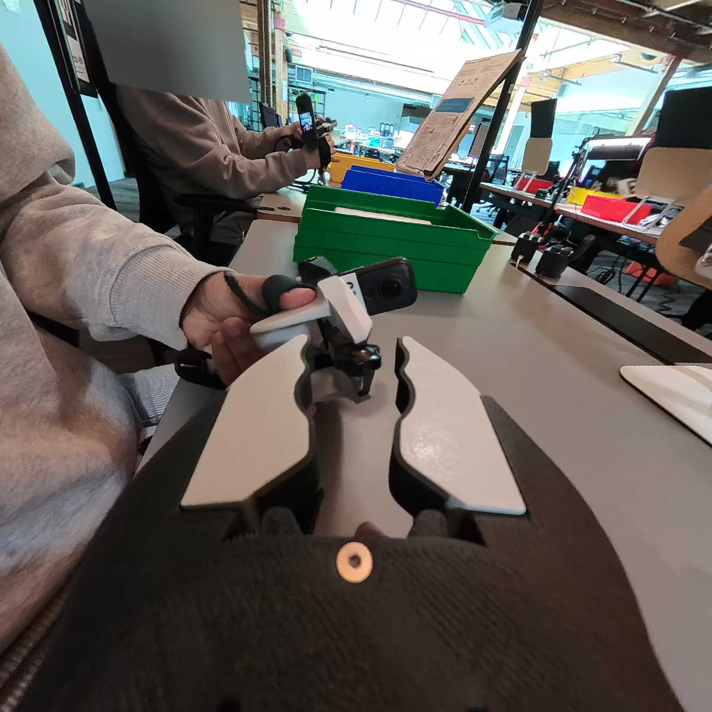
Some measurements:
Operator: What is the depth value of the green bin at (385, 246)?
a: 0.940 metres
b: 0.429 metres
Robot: b
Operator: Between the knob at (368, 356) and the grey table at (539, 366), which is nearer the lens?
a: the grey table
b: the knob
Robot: b
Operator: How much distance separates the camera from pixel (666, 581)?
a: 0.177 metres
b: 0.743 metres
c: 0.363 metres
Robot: a
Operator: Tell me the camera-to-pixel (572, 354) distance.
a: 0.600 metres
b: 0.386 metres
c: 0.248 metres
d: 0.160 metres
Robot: b
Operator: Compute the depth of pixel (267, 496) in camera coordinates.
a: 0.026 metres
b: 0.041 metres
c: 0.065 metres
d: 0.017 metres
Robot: c
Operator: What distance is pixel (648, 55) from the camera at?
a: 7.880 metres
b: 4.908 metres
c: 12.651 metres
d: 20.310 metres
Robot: b
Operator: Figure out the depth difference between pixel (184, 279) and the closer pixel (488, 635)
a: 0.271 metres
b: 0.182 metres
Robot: b
